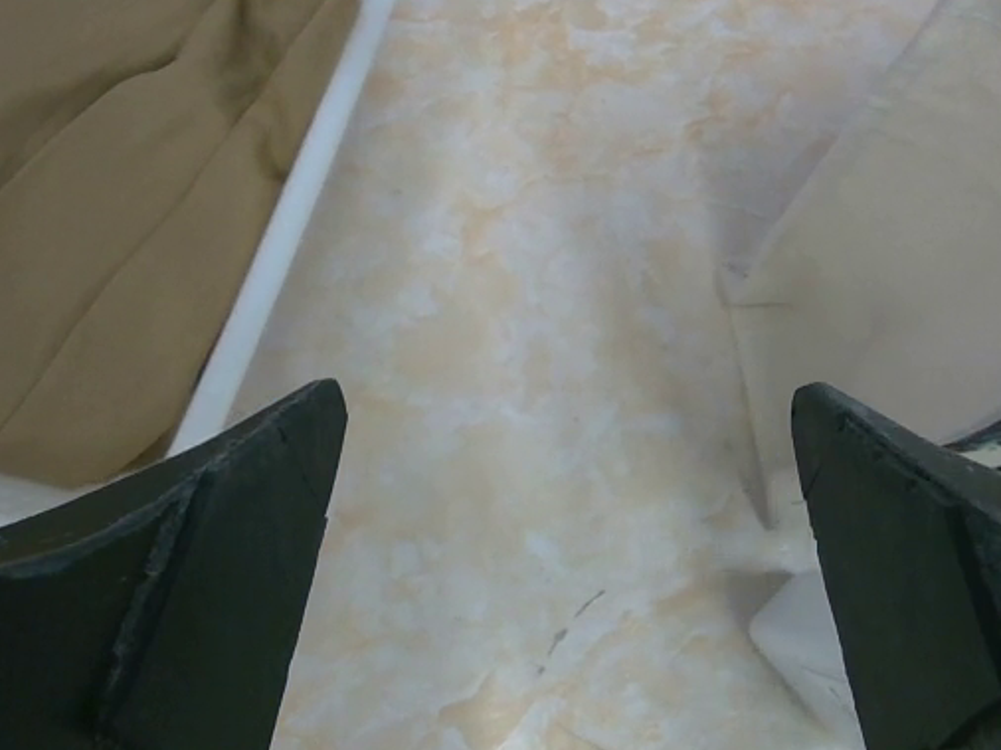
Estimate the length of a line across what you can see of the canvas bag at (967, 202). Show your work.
Real span ≈ 13.6 cm
Endpoints: (938, 3), (999, 414)
Apparent span = √((999 - 938)² + (414 - 3)²) = 416 px
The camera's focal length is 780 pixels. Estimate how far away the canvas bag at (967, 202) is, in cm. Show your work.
Depth = focal length · real span / apparent span = 780 · 13.6 / 416 = 25.5 cm
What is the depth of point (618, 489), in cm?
39.3
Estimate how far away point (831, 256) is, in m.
0.331
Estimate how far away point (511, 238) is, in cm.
43.1
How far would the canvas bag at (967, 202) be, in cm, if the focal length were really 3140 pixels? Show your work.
Depth = focal length · real span / apparent span = 3140 · 13.6 / 416 = 102.7 cm
